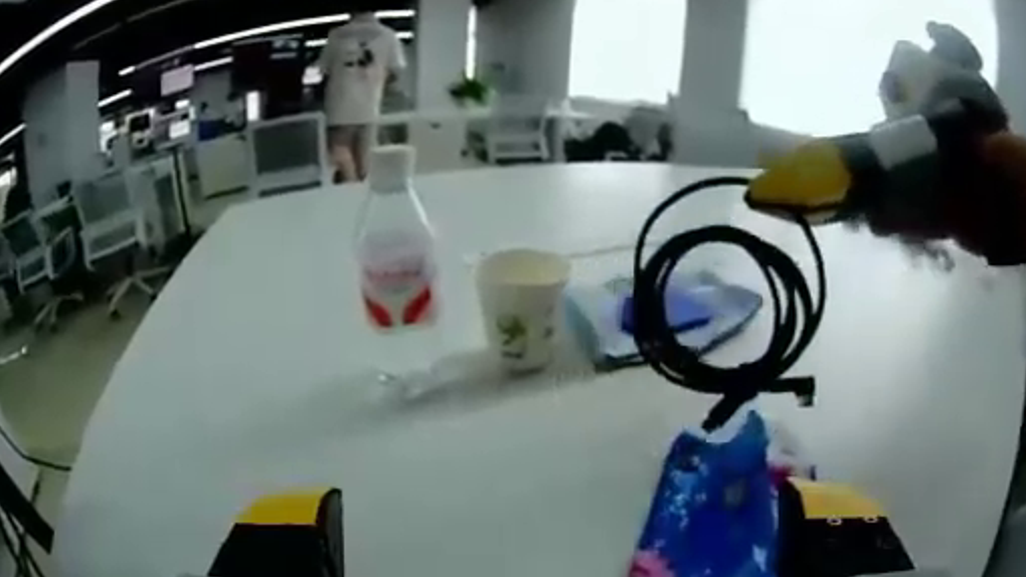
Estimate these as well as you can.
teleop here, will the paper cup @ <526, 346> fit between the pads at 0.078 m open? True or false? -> True
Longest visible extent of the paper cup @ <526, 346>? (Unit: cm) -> 9.9 cm or so.
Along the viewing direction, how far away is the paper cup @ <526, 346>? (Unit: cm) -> Depth: 32.4 cm.
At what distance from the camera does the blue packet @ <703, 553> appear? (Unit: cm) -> About 18.9 cm from the camera.
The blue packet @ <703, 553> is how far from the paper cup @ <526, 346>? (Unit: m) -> Somewhere around 0.196 m.
